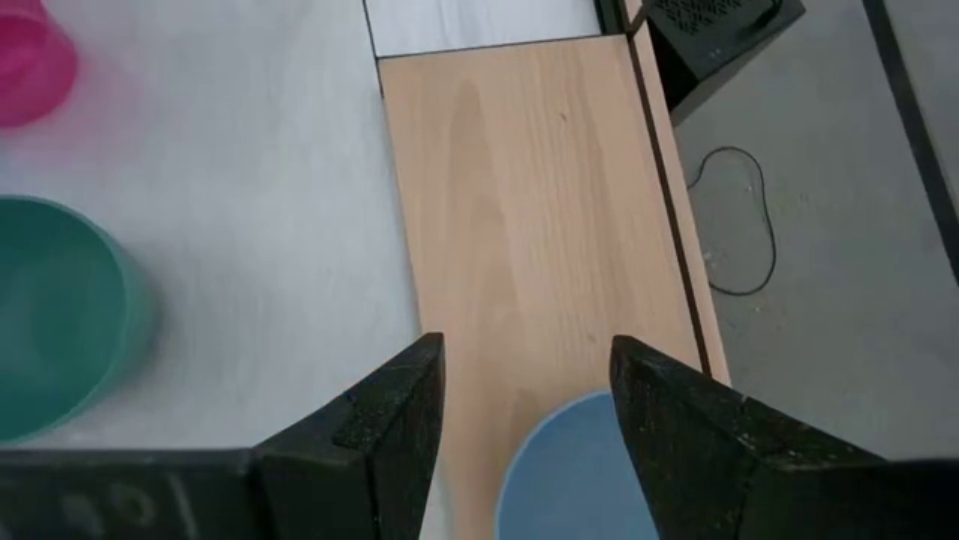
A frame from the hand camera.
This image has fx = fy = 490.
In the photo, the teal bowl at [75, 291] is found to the left of the gripper.
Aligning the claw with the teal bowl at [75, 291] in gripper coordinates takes 31 centimeters left and 8 centimeters down.
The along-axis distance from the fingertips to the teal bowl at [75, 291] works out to 23 centimeters.
